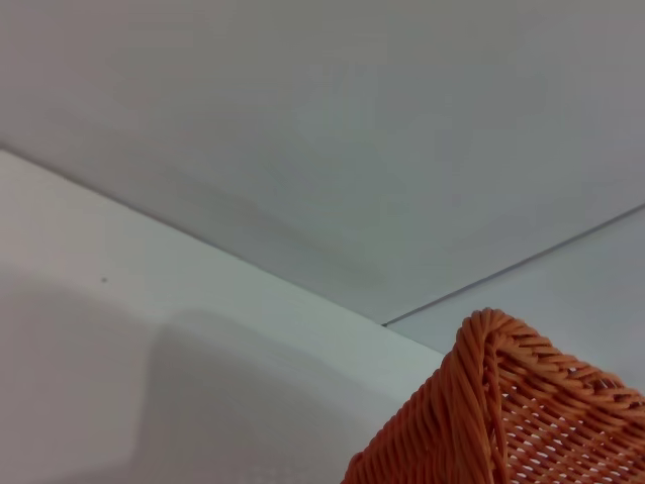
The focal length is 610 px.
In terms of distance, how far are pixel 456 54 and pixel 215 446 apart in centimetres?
21.6

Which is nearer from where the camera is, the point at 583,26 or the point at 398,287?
the point at 583,26

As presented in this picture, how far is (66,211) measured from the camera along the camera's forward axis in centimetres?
30.3

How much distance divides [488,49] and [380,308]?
0.236 meters

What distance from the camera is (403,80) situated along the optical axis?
11.15 inches

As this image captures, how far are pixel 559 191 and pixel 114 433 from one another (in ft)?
0.888

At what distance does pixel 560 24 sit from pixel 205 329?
228 millimetres

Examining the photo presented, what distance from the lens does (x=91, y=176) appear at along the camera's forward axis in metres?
0.317

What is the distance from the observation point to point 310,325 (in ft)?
1.363

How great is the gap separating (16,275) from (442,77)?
0.679 ft

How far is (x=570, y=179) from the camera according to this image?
35.3cm

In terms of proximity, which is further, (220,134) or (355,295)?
(355,295)

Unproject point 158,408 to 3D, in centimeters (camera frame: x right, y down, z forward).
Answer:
(-7.6, 7.8, 28.7)

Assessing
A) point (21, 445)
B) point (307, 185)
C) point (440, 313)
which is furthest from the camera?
point (440, 313)

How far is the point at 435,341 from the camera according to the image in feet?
1.725

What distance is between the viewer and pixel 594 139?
0.327 meters

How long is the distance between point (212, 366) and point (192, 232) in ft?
0.265

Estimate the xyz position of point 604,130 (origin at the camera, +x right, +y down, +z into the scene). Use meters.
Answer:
(0.145, -0.057, 0.322)

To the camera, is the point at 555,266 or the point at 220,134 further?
the point at 555,266

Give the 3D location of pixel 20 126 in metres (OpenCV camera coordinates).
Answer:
(-0.141, -0.054, 0.289)

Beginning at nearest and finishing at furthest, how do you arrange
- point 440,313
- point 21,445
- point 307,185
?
point 21,445 < point 307,185 < point 440,313

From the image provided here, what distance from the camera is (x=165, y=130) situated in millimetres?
296

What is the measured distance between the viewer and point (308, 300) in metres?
0.429
